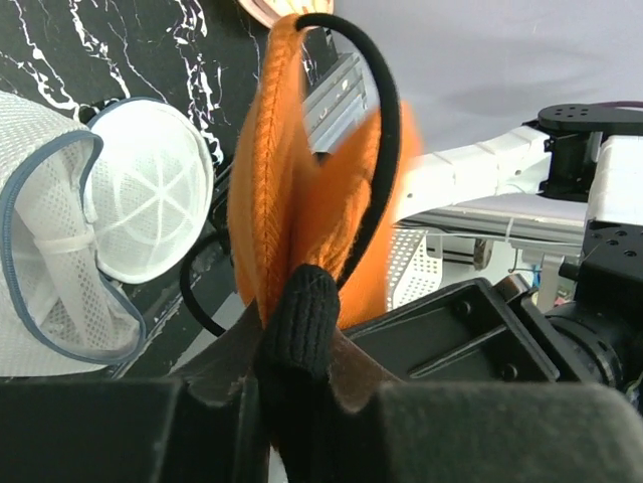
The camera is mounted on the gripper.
The distance between the camera and the spot at pixel <84, 171> comes out to 0.28m.
From the lens, the bra at <299, 191> is about 0.11m away.
Relative to the camera, the spot at pixel <295, 354> sits at a depth of 0.08m.
In this image, the depth of the spot at pixel <444, 223> is roughly 0.78m.
From the camera's viewpoint, the closer of the spot at pixel <505, 256> and the spot at pixel <467, 96> is the spot at pixel <467, 96>.
